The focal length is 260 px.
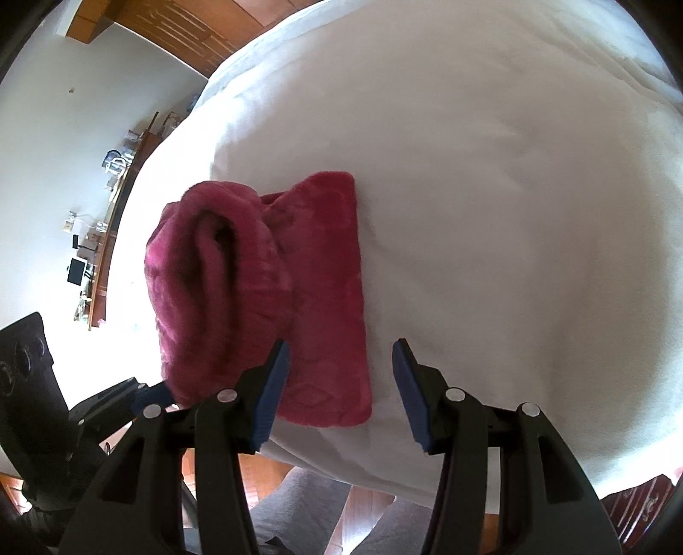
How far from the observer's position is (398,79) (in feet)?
0.798

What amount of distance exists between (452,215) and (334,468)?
10.63 inches

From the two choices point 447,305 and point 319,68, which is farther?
point 319,68

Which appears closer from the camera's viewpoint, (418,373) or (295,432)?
(418,373)

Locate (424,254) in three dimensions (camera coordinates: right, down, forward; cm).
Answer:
(6.9, -2.3, 20.5)

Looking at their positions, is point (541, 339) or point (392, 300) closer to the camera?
point (541, 339)

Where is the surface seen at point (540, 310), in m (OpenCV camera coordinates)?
(0.142, 0.019, 0.149)

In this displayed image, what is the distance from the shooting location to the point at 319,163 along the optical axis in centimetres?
28.9

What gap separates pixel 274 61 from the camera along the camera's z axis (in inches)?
14.96

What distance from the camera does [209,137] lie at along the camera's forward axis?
1.455ft

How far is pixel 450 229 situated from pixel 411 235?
3.3 cm

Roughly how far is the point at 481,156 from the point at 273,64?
1.438 ft

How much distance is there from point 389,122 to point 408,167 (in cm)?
6.7

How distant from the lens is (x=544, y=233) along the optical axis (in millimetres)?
153

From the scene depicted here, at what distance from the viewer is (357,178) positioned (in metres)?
0.259

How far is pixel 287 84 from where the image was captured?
335 millimetres

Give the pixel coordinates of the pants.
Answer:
(265, 290)

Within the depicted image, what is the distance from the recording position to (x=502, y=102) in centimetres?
18.5
